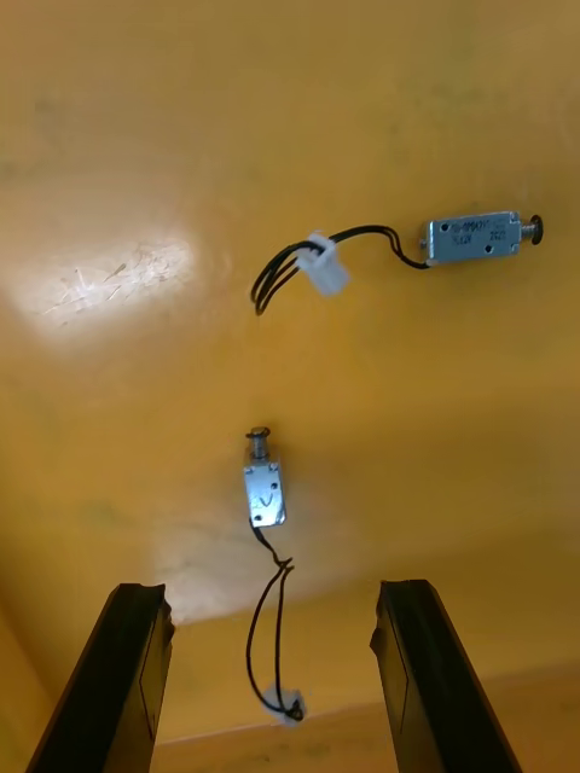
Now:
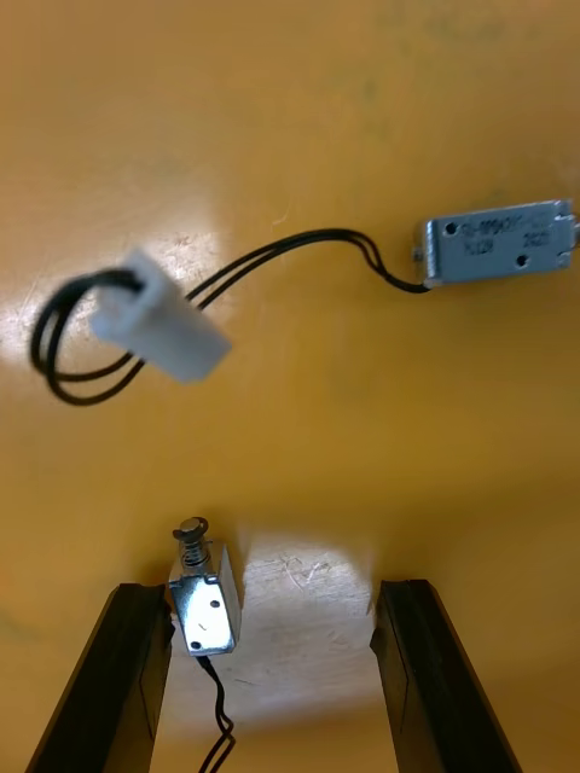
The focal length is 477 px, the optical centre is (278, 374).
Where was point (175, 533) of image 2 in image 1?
[248, 435]
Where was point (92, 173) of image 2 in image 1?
[202, 181]
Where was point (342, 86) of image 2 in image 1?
[376, 130]
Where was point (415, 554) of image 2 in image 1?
[413, 457]
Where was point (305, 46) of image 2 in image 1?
[352, 104]
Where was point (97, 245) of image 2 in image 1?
[202, 231]
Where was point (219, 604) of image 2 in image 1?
[277, 486]
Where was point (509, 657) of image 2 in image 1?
[477, 535]
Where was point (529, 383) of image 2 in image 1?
[494, 333]
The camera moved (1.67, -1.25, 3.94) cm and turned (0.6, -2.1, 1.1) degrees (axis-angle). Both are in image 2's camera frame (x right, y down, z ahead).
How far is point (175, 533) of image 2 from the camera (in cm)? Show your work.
In image 1: (248, 435)
Lens distortion: small
Corrected for the turn = (248, 435) rotated by (-0.6, 2.1, -1.1) degrees = (267, 440)
Shift in y = 440 - 533 = -93 px
Pixels from centre = 440 - 374 = 66 px
Depth = (focal length · move down - pixels from centre · move ahead) / shift = (477 · (-1.25) - 66 · 3.94) / (-93) = (-596.25 - 260.04) / (-93) = -856.29 / (-93) = 9.2 cm
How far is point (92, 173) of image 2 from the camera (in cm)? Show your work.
In image 1: (202, 181)
Lens distortion: small
Corrected for the turn = (202, 181) rotated by (-0.6, 2.1, -1.1) degrees = (217, 189)
Shift in x = 217 - 92 = 125 px
Pixels from centre = 217 - 278 = -61 px
Depth = (focal length · move right - pixels from centre · move ahead) / shift = (477 · 1.67 - (-61) · 3.94) / 125 = (796.59 - (-240.34)) / 125 = 1036.93 / 125 = 8.3 cm
